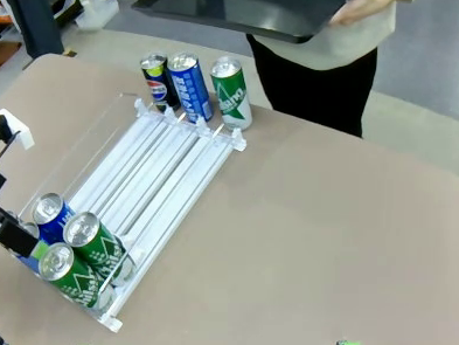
Tip to tip, the blue can at (x=185, y=68) measures about 12 centimeters.
The breadth of the blue can at (x=185, y=68) is about 5 centimeters.
The blue can at (x=185, y=68) has a depth from the camera of 66 centimeters.
